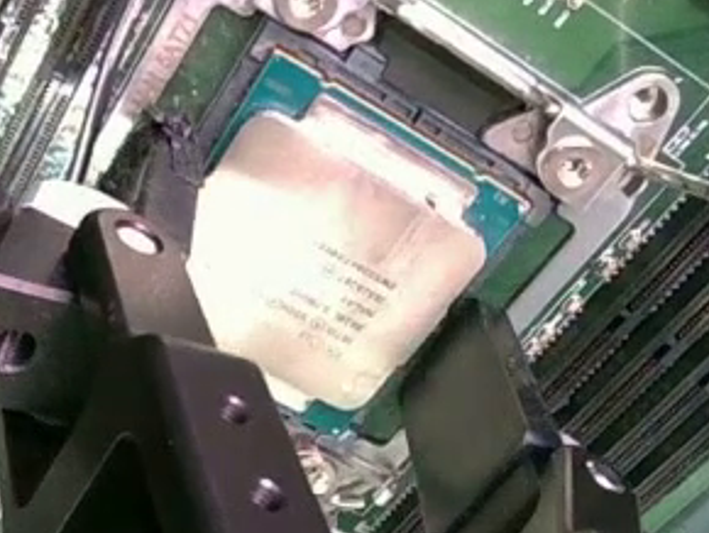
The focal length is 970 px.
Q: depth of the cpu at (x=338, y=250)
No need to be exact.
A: 0.15 metres.
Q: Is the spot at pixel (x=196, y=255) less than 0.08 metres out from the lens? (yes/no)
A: No.
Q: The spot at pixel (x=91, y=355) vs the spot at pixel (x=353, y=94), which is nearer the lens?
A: The spot at pixel (x=91, y=355).
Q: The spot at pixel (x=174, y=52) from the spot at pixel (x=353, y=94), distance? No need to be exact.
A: 0.03 metres.
